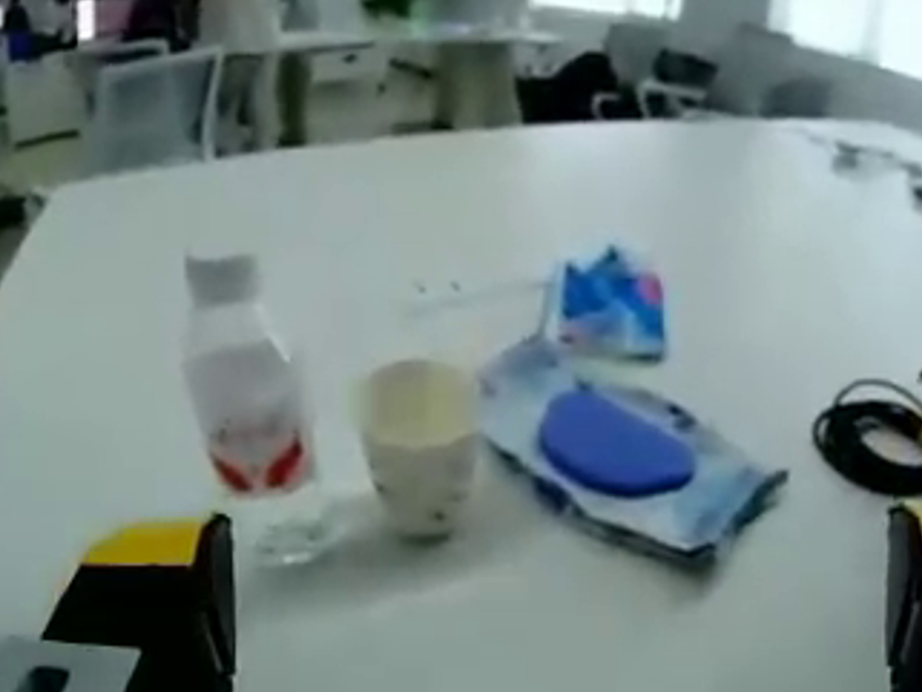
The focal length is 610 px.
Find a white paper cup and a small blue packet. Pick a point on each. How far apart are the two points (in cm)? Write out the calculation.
White paper cup: pixel (417, 406), depth: about 30.2 cm
Small blue packet: pixel (610, 300), depth: about 51.2 cm
Offset across the image: about 12.9 cm
Depth offset = 51.2 - 30.2 = 21.0 cm
Total distance = sqrt(offset across the image^2 + depth offset^2) = sqrt(12.9^2 + 21.0^2) = 24.6 cm
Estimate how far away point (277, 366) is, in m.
0.245
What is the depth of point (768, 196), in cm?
92.4
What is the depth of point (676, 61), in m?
2.757
